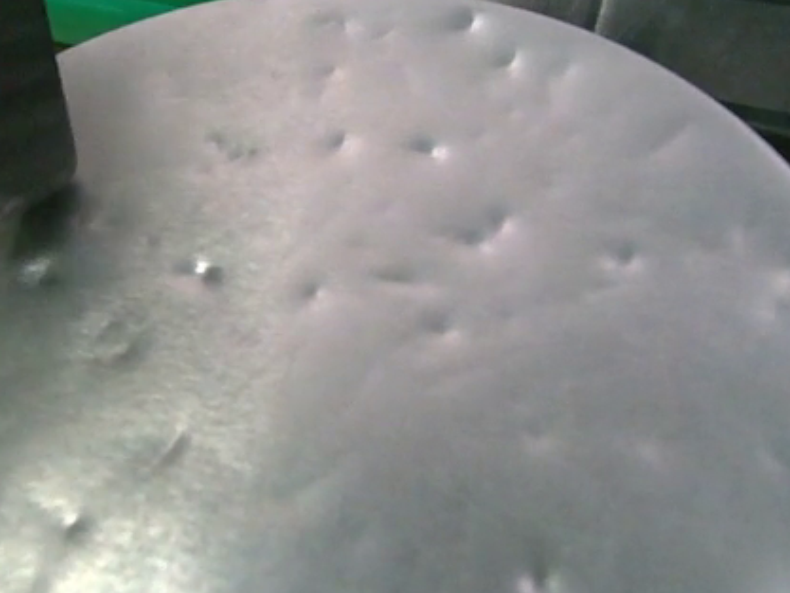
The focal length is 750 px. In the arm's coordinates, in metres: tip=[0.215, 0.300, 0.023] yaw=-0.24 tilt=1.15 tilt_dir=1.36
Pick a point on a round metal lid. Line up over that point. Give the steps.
Round metal lid: pixel (430, 368)
Going straight down, the gripper lands at: (329, 521)
Offset right in the image ≈ 0.009 m
Offset up in the image ≈ -0.009 m (as if seen from straight overhead; perspective puts the point's pixel above the landing spot)
Image right, in the arm's axes = (cos(yaw), sin(yaw)) = (cos(-0.24), sin(-0.24)) = (0.971, -0.238)
Image up, in the arm's axes = (-sin(yaw), cos(yaw)) = (0.238, 0.971)
Move = offset right × image right + offset up × image up = 0.009 × (0.971, -0.238) + (-0.009) × (0.238, 0.971) = (0.007, -0.011) m
New position = tip + move = (0.215, 0.300) + (0.007, -0.011) = (0.222, 0.289) m
Distance to move = √(0.007² + (-0.011)²) = 0.013 m
Lined up already (within 0.02 m)? 0.013 < 0.02, so yes
